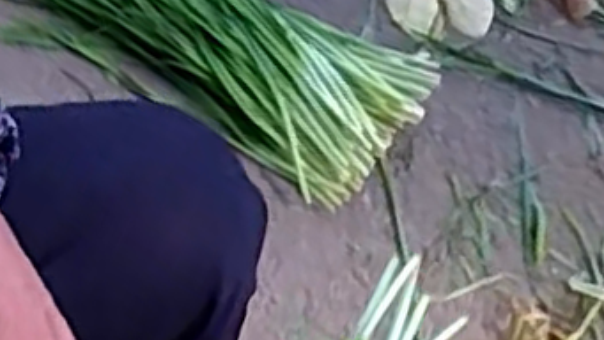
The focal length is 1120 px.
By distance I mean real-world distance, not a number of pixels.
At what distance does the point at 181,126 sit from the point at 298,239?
510mm

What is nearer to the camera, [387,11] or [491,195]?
[491,195]

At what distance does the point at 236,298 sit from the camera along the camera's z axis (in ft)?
1.485

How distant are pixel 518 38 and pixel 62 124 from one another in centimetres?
74.3

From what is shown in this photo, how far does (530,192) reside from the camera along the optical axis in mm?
966

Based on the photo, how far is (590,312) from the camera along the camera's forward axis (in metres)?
0.892

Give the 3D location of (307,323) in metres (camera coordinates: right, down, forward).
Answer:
(0.004, 0.120, 0.877)

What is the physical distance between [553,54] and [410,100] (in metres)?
0.179

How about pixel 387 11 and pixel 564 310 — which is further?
pixel 387 11

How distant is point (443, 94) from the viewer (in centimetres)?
102.4

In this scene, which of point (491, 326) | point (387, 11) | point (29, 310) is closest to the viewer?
point (29, 310)

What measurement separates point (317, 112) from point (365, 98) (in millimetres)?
43

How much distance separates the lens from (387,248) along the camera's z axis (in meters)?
0.933

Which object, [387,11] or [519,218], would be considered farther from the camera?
[387,11]

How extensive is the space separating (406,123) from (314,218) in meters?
0.116

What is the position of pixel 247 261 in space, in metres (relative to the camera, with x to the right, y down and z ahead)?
(-0.022, 0.037, 0.447)

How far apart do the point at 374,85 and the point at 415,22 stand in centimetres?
15.1

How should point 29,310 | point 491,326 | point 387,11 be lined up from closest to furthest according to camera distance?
point 29,310 → point 491,326 → point 387,11

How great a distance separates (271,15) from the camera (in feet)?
3.291

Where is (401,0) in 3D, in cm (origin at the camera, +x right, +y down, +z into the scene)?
(9.6, -16.5, 110.4)

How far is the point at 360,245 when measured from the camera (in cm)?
92.9

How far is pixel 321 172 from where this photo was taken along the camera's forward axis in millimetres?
944

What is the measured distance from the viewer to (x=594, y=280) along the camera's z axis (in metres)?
0.915
